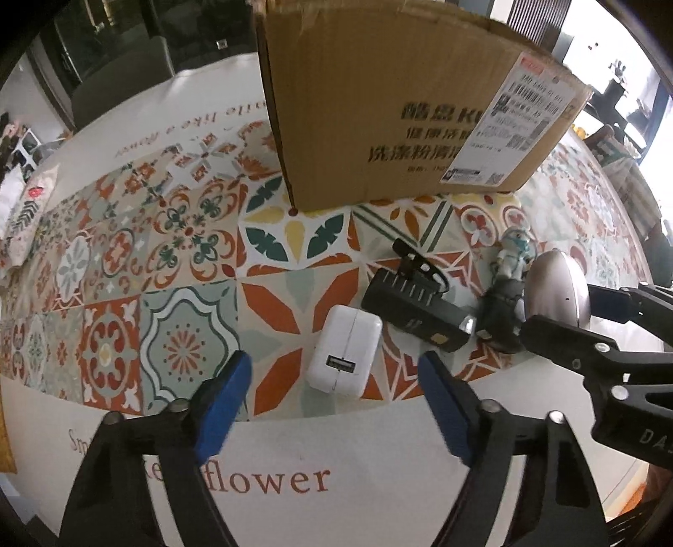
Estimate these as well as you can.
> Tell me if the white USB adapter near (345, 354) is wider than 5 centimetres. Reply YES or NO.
NO.
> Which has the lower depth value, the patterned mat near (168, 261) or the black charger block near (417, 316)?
black charger block
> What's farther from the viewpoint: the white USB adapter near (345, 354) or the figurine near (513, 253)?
figurine
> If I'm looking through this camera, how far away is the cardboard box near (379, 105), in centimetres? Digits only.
10.9
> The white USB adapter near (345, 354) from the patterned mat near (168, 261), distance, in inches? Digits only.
6.5
